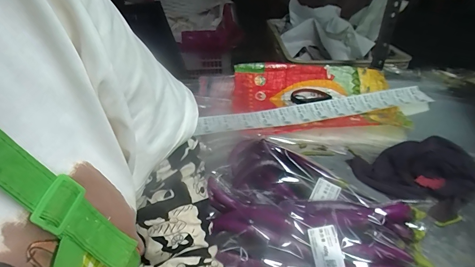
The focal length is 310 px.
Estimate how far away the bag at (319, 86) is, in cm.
71.4
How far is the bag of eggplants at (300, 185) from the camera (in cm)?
51.5
